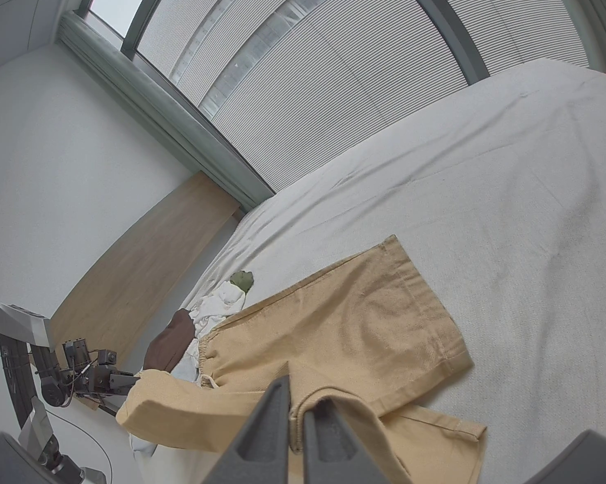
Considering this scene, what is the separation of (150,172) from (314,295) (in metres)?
1.396

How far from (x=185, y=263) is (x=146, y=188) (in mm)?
550

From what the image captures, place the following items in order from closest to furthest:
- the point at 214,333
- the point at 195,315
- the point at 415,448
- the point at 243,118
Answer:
the point at 415,448 → the point at 214,333 → the point at 195,315 → the point at 243,118

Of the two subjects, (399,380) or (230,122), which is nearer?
(399,380)

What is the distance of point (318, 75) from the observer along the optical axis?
0.959 meters

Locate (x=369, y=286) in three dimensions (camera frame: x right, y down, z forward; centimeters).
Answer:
(9.4, 6.1, 28.9)

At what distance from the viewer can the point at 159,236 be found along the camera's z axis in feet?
3.418

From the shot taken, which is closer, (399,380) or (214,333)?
(399,380)

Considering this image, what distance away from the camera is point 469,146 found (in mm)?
366

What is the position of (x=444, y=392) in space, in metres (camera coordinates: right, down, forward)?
(0.124, 0.124, 0.134)

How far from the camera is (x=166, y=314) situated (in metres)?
0.928

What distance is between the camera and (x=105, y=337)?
66.8cm

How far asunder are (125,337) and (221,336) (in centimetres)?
74.7

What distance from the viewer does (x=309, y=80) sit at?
98.8 cm

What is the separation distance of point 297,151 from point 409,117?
0.677 meters

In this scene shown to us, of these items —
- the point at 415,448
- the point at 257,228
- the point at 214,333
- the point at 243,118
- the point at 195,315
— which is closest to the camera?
the point at 415,448

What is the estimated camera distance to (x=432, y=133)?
1.726ft

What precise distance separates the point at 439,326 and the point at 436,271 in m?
0.084

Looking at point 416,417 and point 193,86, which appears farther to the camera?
point 193,86

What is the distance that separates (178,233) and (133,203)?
1.084 ft

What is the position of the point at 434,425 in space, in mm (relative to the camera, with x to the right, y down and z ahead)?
(109, 143, 117)

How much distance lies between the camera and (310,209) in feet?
2.269

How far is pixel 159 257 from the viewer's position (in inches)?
39.23
